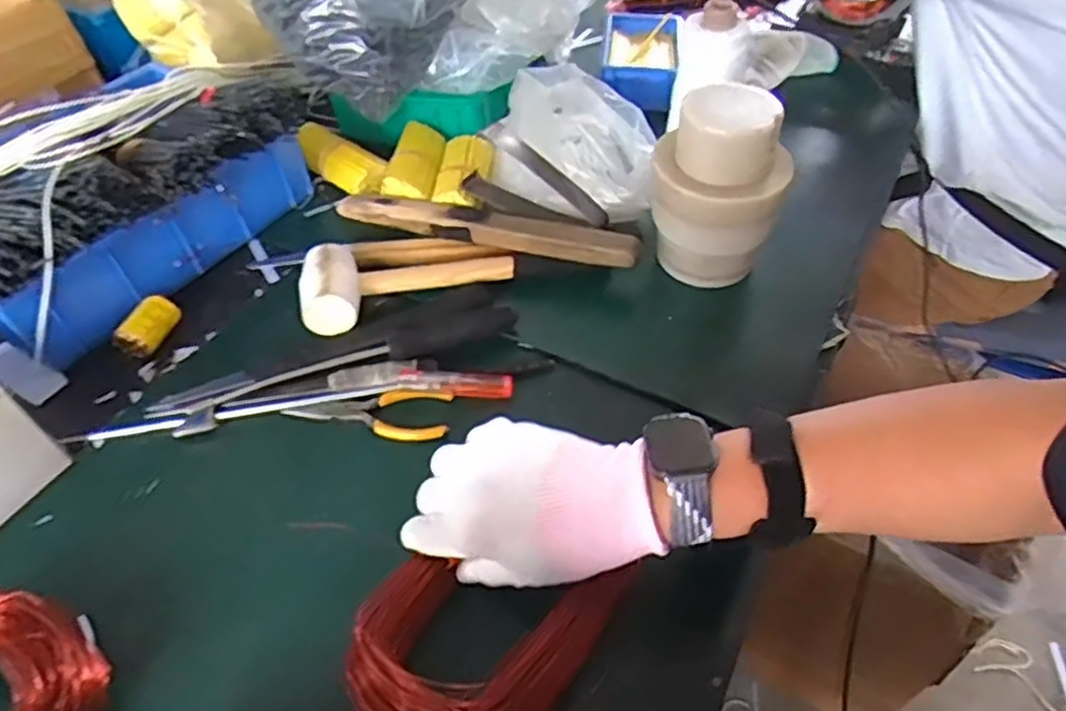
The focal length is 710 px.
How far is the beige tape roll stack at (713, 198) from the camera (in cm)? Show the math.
Edge pixels: (721, 83), (721, 287)
Real span parallel to the image plane ≈ 16.8 cm
Apparent span = 287 - 83 = 204 px
Distance from the camera = focal length × real span / apparent span = 710 × 16.8 / 204 = 58.5 cm
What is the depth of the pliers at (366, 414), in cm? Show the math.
Edge pixels: (290, 416), (441, 424)
Real span parallel to the image plane ≈ 11.2 cm
Apparent span = √((441 - 290)² + (424 - 416)²) = 151 px
Distance from the camera = focal length × real span / apparent span = 710 × 11.2 / 151 = 52.7 cm
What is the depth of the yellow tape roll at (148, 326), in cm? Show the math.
Edge pixels: (169, 299), (126, 351)
Real span parallel to the image plane ≈ 5.5 cm
Apparent span = √((169 - 126)² + (351 - 299)²) = 67 px
Distance from the camera = focal length × real span / apparent span = 710 × 5.5 / 67 = 58.3 cm
